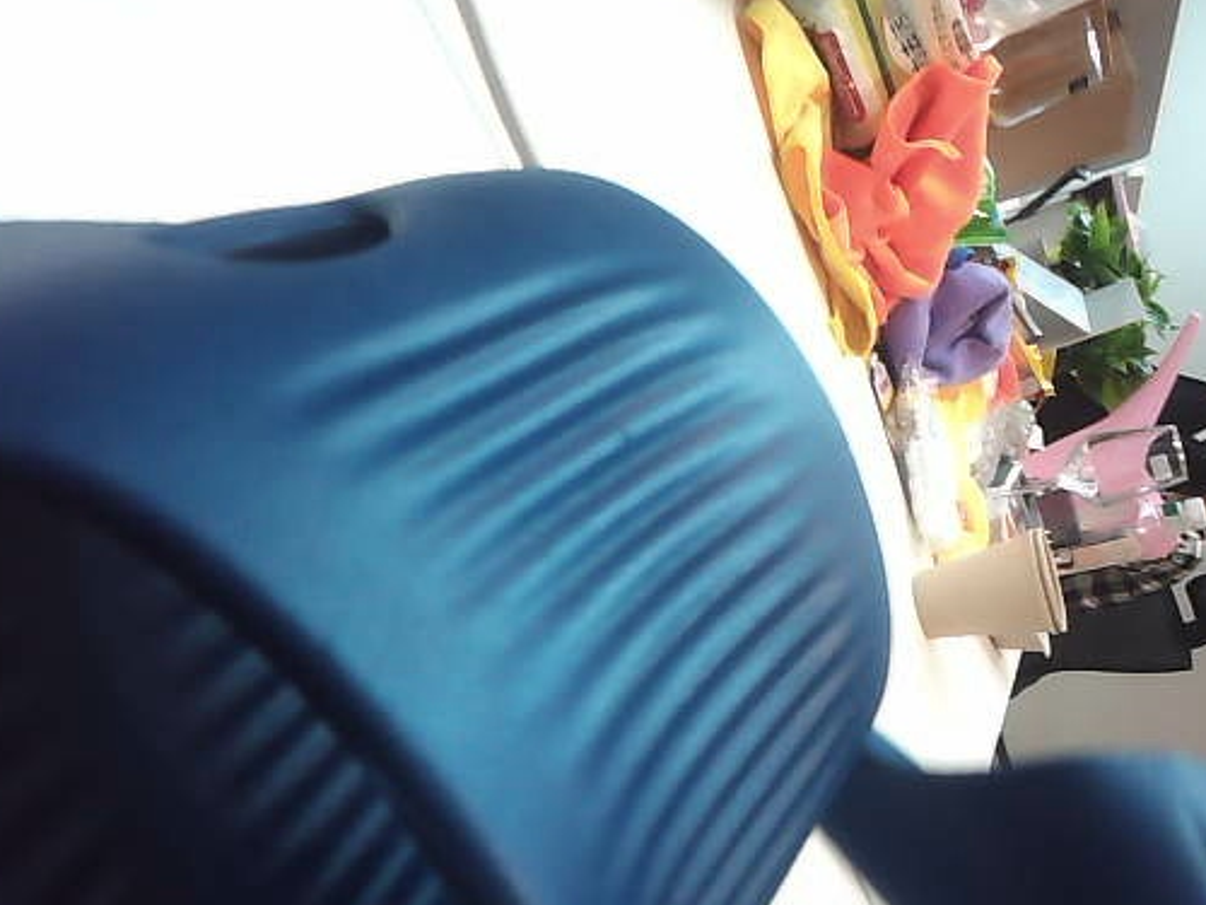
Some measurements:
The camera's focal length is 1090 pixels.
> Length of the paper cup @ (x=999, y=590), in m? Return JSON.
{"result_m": 0.102}
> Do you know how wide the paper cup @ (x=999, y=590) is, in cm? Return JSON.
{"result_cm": 6.2}
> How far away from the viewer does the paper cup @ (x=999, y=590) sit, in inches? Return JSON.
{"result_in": 31.4}
